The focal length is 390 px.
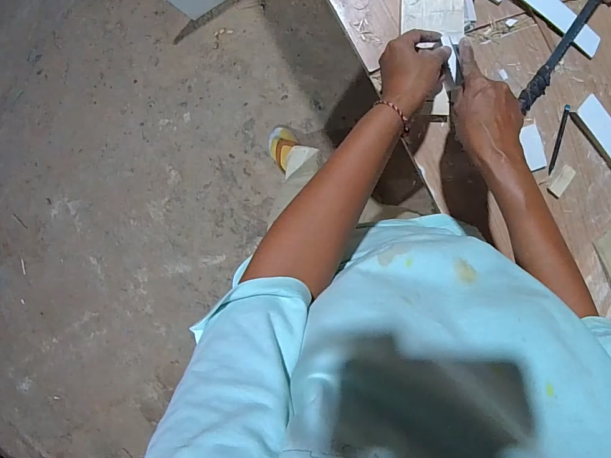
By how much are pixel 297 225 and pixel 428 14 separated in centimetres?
31.9

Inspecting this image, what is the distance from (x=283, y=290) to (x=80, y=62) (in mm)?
1510

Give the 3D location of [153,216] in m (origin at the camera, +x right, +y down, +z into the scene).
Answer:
(-0.559, -0.050, 1.320)

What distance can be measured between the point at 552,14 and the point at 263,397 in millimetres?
551

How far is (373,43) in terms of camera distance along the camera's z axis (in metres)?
0.436

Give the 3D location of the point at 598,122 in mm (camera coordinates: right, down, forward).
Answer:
(396, -162, 407)

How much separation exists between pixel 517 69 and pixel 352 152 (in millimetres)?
296

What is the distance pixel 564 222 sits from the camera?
1.508ft

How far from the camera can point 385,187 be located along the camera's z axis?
3.839 ft

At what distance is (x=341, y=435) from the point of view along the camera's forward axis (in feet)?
0.546

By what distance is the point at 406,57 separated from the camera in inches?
13.50

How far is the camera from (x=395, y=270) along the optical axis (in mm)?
273

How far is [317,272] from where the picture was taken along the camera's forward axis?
298mm

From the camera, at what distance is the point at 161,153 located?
50.03 inches

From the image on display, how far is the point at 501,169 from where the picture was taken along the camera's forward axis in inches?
11.63

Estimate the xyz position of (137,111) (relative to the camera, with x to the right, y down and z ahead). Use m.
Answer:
(-0.628, -0.419, 1.256)

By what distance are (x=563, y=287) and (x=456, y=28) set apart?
334 mm

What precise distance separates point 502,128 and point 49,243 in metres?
1.700
